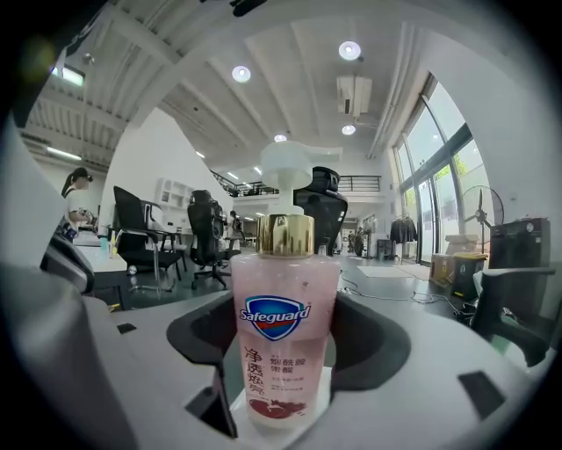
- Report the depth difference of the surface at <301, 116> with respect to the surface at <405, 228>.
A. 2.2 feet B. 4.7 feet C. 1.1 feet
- B. 4.7 feet
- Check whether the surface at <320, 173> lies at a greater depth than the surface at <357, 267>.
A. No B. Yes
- A. No
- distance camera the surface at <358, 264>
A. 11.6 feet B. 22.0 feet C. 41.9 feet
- A. 11.6 feet
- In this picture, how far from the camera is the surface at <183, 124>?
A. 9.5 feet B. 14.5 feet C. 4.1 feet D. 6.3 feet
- B. 14.5 feet
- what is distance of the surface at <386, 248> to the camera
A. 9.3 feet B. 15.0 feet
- B. 15.0 feet
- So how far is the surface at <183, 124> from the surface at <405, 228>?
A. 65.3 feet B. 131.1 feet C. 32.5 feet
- C. 32.5 feet
